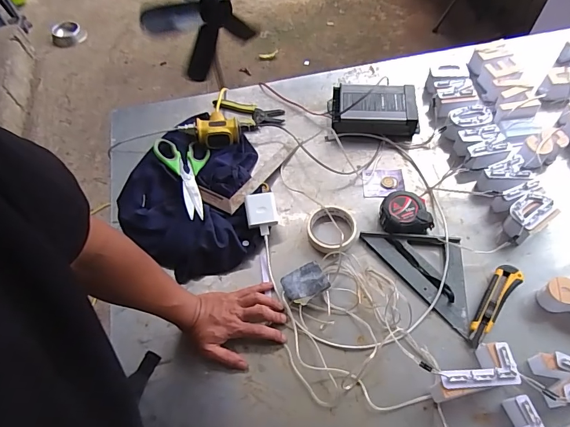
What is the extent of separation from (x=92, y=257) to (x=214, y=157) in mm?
423

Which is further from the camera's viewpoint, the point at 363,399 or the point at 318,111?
the point at 318,111

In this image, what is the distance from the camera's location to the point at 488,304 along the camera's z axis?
605mm

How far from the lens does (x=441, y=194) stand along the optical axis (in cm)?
76.8

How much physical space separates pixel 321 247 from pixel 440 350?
0.844 feet

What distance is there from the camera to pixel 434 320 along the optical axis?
0.617 meters

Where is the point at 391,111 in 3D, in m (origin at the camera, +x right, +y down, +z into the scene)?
(0.226, -0.216, 0.809)

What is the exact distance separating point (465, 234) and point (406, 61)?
0.523m

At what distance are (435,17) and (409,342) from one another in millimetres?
2427

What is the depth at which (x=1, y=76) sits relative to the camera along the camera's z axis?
2.234 metres

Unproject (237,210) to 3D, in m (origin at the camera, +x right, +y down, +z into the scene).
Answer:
(-0.085, -0.005, 0.705)

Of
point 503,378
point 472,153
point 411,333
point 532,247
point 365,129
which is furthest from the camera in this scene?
point 365,129

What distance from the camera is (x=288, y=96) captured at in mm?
914

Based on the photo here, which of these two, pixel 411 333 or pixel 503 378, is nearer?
pixel 503 378

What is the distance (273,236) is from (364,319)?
221 millimetres

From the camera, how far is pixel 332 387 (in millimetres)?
566

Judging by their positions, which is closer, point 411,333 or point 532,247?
point 411,333

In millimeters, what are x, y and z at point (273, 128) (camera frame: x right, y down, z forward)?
(-24, -185, 847)

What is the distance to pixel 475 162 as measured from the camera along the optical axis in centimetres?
72.7

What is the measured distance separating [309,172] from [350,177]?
0.094 metres

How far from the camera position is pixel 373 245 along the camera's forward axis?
0.685m

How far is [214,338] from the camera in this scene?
58.5 cm

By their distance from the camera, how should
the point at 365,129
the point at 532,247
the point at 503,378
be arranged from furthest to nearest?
1. the point at 365,129
2. the point at 532,247
3. the point at 503,378
